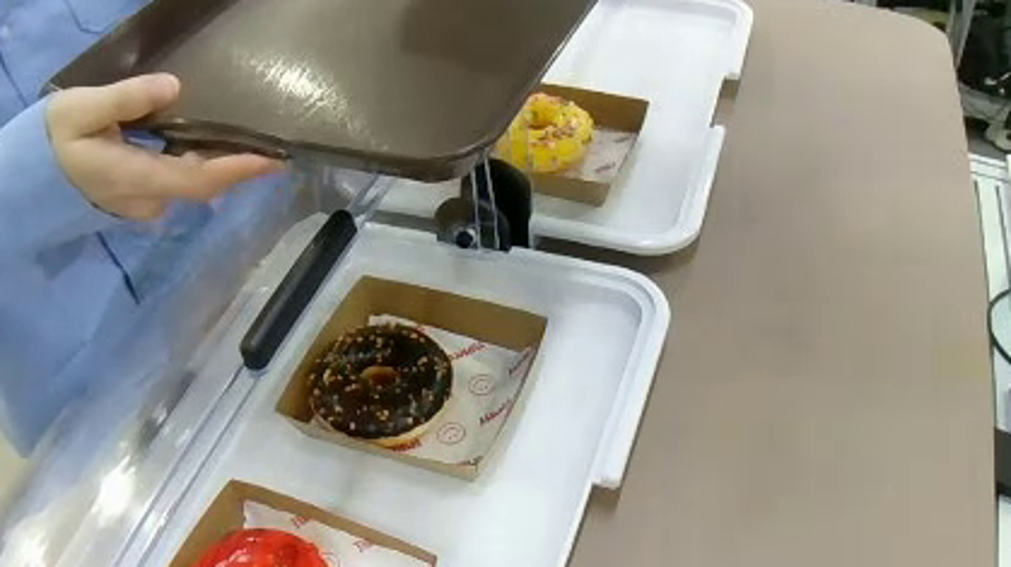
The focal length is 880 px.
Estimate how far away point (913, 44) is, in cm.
90.1
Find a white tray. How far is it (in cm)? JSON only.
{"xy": [667, 44], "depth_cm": 86.2}
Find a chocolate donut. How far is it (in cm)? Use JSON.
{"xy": [382, 382], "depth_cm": 54.4}
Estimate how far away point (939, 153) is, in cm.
76.5
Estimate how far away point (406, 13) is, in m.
0.499
